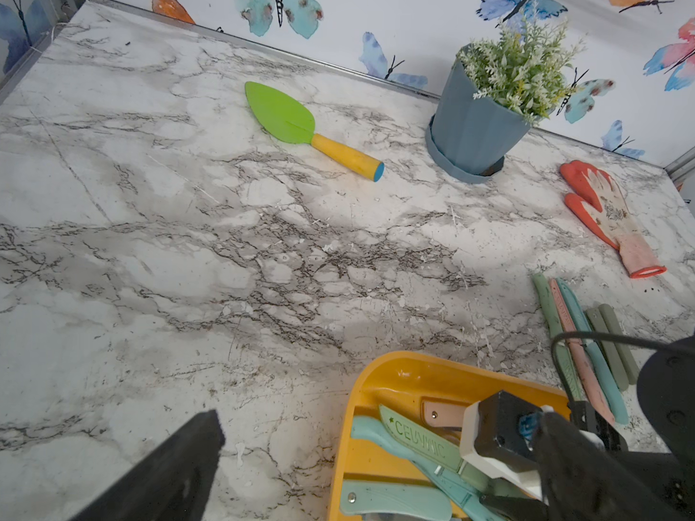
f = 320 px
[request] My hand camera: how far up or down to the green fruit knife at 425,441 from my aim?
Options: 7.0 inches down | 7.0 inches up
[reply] 7.0 inches down
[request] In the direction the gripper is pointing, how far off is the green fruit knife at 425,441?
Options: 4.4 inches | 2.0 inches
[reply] 4.4 inches
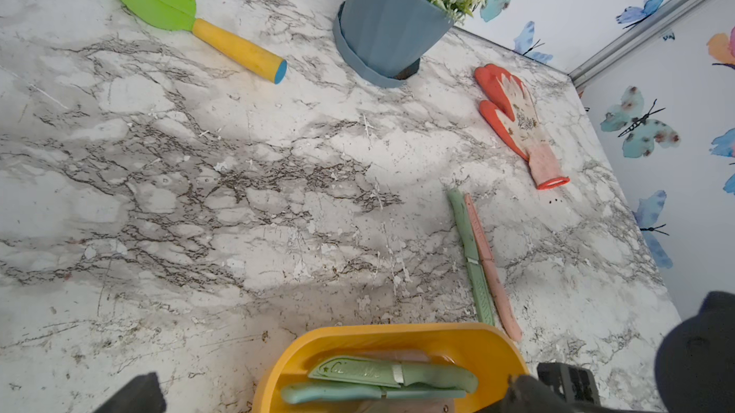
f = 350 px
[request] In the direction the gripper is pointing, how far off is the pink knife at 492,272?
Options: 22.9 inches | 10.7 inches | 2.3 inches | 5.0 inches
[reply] 10.7 inches
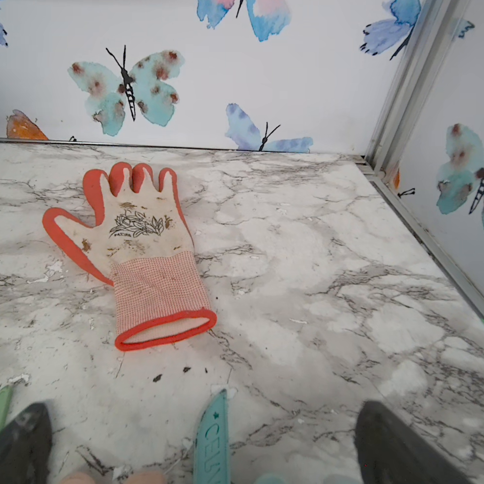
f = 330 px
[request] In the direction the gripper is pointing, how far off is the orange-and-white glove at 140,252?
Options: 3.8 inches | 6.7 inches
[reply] 6.7 inches
